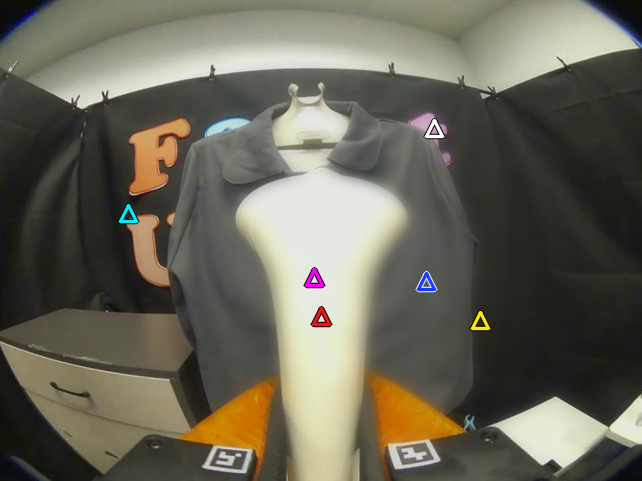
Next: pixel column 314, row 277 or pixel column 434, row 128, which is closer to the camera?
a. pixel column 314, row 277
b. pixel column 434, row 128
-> a
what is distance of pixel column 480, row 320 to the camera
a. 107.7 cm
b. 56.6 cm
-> a
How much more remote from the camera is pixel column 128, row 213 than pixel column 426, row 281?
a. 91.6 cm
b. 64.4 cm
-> b
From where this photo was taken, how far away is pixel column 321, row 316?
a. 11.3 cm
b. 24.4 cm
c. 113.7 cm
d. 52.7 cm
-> a
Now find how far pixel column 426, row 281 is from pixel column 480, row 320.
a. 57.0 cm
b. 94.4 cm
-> b
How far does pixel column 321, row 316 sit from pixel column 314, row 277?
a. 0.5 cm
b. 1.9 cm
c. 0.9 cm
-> b
